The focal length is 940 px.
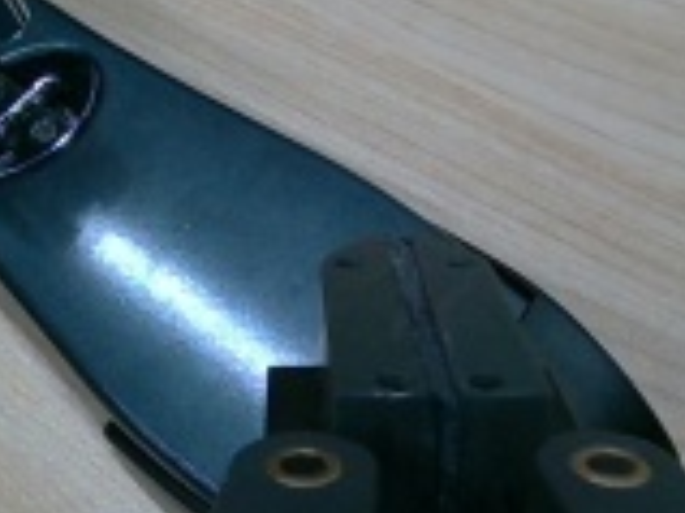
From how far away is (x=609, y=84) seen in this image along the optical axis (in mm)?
153

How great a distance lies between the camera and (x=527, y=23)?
0.163 meters

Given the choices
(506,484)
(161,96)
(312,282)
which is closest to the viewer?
(506,484)

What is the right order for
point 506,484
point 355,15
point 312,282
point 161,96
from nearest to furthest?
point 506,484, point 312,282, point 161,96, point 355,15

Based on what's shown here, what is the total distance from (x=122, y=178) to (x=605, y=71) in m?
0.080

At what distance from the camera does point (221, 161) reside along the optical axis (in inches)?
5.50

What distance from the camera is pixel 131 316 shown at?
130mm

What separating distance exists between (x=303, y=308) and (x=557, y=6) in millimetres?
80

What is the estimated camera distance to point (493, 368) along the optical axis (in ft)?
0.232

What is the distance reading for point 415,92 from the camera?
0.158 meters

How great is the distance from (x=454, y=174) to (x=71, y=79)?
0.063 metres

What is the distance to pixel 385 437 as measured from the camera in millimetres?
69

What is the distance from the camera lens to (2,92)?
148 millimetres

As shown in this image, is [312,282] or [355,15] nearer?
[312,282]

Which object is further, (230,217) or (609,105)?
(609,105)

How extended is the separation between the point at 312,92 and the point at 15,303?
61 mm

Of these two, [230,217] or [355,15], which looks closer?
[230,217]

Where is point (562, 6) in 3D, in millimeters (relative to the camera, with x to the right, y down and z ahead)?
(38, -44, 164)

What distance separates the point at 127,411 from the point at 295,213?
0.114ft

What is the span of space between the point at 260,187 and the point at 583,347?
51 millimetres

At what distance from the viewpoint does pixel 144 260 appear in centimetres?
13.4

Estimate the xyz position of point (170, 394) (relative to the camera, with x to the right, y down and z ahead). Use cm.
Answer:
(-2.2, 1.7, 11.8)

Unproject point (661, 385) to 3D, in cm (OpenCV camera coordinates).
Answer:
(4.2, 1.7, 12.5)
